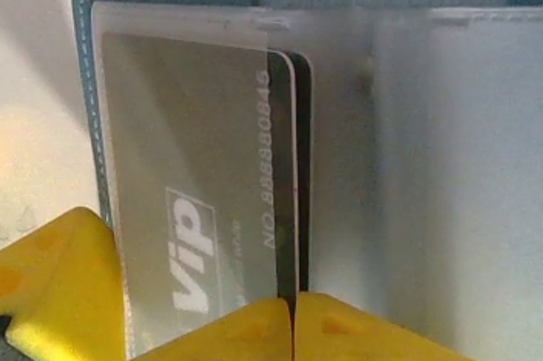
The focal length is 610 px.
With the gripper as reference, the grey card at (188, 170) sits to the left.
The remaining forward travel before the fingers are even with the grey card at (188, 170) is 2.4 cm.
